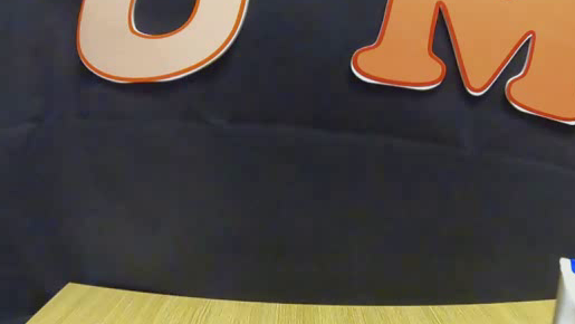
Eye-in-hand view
> Estimate how far from the lens the spot at pixel 274,270 is.
528 mm.
> depth of the spot at pixel 549,276
509 mm.
> what depth is the spot at pixel 198,287 at
545 mm.
> How far is the spot at pixel 134,133 from me, looking through this camera?
497 mm.
> Taking 300 mm as the threshold, is the spot at pixel 294,165 beyond it from the camera? True or false?
True.
